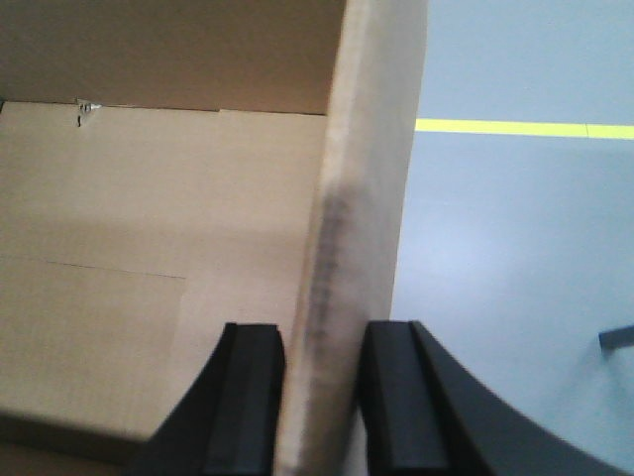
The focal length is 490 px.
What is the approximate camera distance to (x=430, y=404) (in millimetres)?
86

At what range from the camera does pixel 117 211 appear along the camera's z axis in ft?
1.18

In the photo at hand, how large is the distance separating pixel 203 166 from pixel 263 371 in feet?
0.94

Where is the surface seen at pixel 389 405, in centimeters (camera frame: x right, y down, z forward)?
(1.2, 3.1, 8.3)

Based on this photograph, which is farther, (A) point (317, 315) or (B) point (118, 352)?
(B) point (118, 352)

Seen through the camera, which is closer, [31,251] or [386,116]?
[386,116]

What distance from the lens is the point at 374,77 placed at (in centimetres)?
10.5

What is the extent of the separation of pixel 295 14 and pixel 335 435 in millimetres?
203

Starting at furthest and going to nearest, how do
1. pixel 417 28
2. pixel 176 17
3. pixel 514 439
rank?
1. pixel 176 17
2. pixel 417 28
3. pixel 514 439

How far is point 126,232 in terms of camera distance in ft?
1.14

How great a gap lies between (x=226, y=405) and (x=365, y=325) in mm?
35

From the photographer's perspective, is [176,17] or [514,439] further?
[176,17]

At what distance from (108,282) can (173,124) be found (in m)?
0.12

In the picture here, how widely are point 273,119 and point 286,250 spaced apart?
95 millimetres

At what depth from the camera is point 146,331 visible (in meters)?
0.33

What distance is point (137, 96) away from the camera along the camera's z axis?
0.34m

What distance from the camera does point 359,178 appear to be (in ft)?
0.31

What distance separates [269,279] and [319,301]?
248mm

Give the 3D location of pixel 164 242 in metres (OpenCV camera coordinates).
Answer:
(-0.104, 0.015, 0.340)

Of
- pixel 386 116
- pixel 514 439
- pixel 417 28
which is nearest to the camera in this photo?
pixel 514 439

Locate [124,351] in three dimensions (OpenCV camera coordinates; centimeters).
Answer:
(-12.6, 8.6, 32.6)

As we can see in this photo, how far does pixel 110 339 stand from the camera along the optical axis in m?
0.33

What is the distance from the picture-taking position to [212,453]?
7.2 cm
